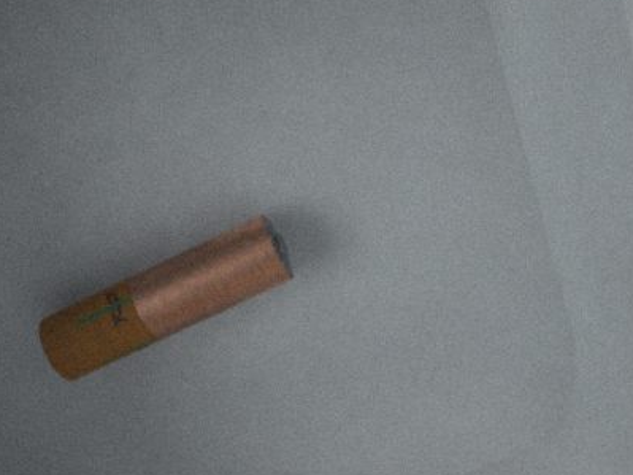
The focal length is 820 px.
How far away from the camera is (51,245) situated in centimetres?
21.3

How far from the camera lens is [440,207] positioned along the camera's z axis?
21.7 cm

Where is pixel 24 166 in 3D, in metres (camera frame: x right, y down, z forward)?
(-0.074, -0.018, 0.206)

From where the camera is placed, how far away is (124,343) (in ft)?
0.67

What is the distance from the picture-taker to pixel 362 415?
0.24 meters

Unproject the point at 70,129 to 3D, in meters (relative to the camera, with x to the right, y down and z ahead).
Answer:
(-0.062, -0.027, 0.204)

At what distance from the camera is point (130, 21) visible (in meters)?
0.20

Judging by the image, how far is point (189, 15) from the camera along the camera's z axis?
0.20 meters

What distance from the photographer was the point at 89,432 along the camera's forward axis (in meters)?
0.23

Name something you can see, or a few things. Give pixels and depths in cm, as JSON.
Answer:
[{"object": "bin", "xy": [292, 439], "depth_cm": 23.7}, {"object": "battery", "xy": [165, 299], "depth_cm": 20.1}]

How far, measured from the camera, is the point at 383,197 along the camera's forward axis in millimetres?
215
